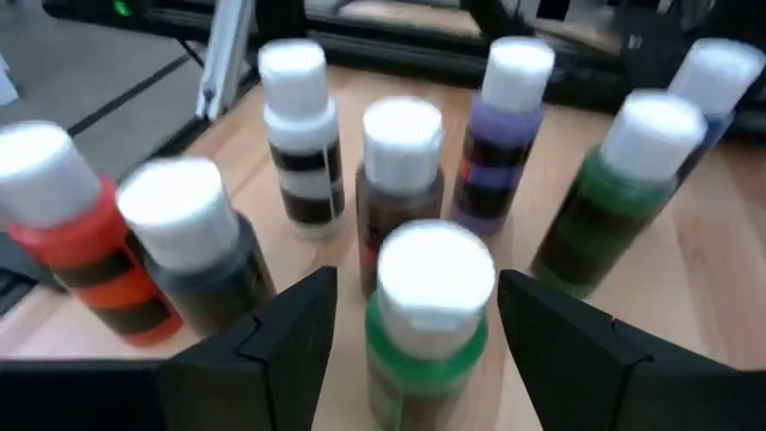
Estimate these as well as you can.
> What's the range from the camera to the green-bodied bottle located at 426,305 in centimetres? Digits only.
8.2
